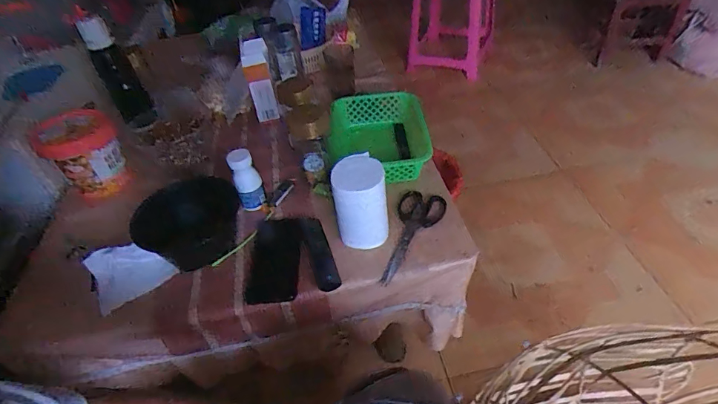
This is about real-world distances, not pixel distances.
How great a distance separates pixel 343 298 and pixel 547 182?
90.7cm

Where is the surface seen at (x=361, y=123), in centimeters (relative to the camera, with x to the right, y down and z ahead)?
(0.6, -17.3, 90.9)

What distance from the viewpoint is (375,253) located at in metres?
0.645

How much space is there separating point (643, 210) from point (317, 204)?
94.5 cm

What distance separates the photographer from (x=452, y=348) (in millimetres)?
965

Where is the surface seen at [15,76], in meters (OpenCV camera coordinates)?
(-0.905, -0.332, 1.087)

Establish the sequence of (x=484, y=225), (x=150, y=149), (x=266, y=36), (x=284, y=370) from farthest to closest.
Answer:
1. (x=484, y=225)
2. (x=266, y=36)
3. (x=150, y=149)
4. (x=284, y=370)

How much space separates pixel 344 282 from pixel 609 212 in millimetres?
906

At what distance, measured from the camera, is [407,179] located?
75.0cm

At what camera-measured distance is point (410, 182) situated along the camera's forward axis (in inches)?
29.93

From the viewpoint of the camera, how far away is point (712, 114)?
4.832 ft

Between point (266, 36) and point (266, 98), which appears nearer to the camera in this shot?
point (266, 98)

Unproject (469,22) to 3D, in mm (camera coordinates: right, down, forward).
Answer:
(480, -776, 1785)

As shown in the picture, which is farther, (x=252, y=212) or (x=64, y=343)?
(x=252, y=212)

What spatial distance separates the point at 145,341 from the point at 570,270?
1013mm

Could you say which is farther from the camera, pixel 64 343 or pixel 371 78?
pixel 371 78

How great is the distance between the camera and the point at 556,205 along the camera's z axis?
1207 millimetres

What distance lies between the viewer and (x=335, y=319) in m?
0.661

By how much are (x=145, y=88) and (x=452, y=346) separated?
952 mm

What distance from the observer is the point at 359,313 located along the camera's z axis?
0.662 meters

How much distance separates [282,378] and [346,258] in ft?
0.860

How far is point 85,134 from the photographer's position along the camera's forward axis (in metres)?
0.777

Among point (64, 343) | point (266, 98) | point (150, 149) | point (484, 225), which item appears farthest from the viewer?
point (484, 225)
